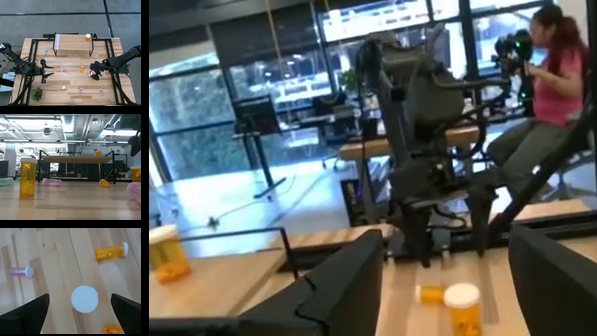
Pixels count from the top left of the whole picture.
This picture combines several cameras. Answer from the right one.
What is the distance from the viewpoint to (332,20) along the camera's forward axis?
4365mm

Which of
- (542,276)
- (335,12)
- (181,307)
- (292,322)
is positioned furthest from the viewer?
(335,12)

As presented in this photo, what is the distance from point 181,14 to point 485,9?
11.504ft

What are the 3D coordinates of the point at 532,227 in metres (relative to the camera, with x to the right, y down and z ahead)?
(0.320, 0.119, 0.724)

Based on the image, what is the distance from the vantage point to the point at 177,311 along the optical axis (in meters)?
0.428

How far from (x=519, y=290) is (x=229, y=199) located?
4589 millimetres

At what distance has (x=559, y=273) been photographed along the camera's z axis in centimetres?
7.2

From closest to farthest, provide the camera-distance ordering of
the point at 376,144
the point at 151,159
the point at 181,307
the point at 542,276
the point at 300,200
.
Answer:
the point at 542,276 → the point at 181,307 → the point at 376,144 → the point at 300,200 → the point at 151,159

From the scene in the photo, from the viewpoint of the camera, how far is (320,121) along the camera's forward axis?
454.5 centimetres

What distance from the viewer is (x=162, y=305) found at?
448mm

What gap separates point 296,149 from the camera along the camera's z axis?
4601mm

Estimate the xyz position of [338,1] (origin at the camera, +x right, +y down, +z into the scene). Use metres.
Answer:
(-0.366, -1.861, 4.318)

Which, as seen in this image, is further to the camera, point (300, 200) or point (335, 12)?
point (335, 12)

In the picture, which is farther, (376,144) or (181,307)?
(376,144)

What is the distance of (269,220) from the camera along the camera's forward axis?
351.1 centimetres

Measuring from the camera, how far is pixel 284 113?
463.3cm

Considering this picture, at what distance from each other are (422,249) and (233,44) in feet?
15.469

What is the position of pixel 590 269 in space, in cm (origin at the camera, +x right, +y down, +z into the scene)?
(4.5, 2.1, 7.2)

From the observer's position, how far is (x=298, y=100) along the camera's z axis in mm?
4590

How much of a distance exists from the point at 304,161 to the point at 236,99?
3.597ft

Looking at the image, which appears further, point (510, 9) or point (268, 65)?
point (268, 65)

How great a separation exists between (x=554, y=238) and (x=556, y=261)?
2.258 feet
